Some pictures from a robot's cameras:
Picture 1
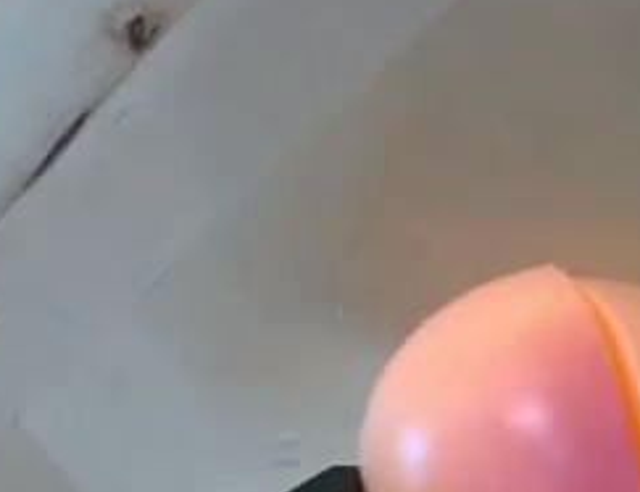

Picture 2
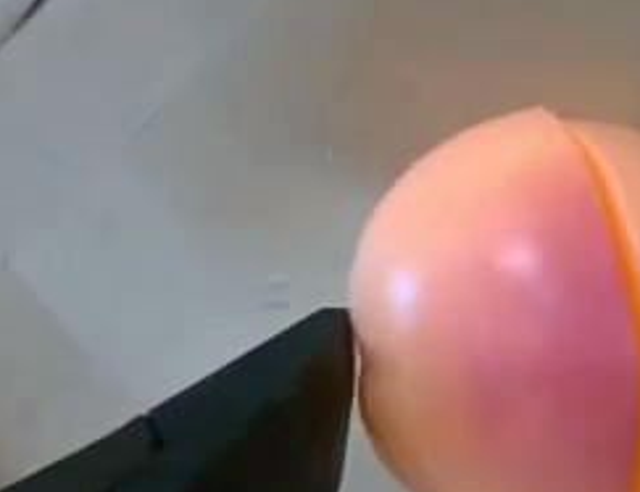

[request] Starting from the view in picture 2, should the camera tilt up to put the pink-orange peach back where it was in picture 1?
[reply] yes
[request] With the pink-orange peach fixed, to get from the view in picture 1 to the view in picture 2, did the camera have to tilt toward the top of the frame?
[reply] no
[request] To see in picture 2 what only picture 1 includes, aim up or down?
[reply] up
